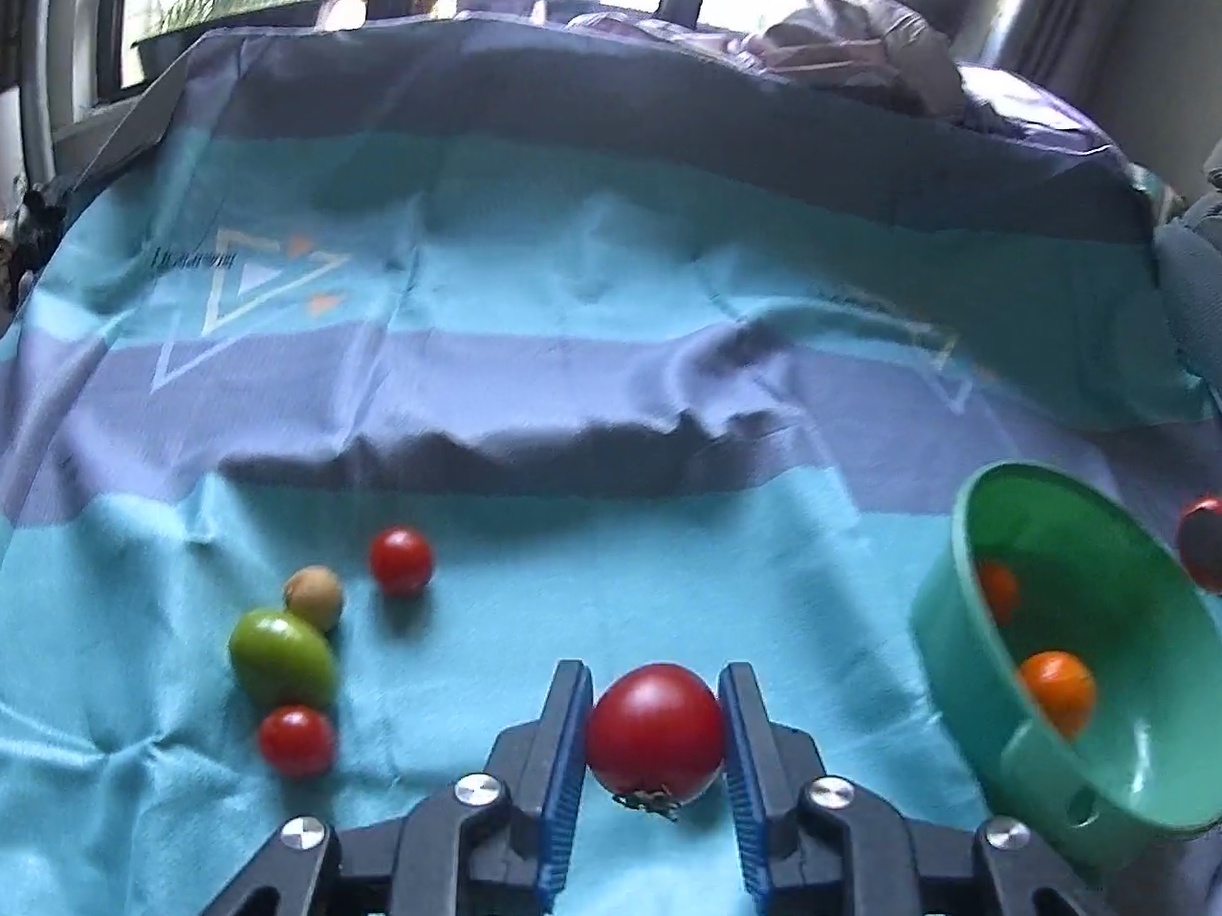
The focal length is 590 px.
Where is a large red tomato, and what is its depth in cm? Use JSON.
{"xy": [656, 731], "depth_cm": 10.3}
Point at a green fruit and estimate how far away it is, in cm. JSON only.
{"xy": [280, 657], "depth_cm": 16.8}
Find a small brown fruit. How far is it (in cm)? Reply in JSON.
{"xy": [314, 598], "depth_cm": 19.5}
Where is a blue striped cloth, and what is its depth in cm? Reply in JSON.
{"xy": [565, 387], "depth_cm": 33.1}
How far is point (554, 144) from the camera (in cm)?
44.4
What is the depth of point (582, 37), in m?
0.419
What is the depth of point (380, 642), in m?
0.210
